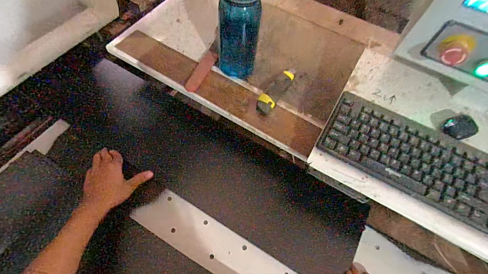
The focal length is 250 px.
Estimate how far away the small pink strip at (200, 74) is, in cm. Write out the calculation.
Edge pixels: (213, 52), (187, 91)
Physical size across the line of sight ≈ 11.1 cm
Apparent size = √((213 - 187)² + (91 - 52)²) = 47 px
Depth = focal length × physical size / apparent size = 250 × 11.1 / 47 = 59.0 cm
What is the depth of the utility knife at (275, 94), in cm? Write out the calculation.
Edge pixels: (293, 69), (258, 111)
Physical size across the line of sight ≈ 12.8 cm
Apparent size = √((293 - 258)² + (111 - 69)²) = 55 px
Depth = focal length × physical size / apparent size = 250 × 12.8 / 55 = 58.2 cm
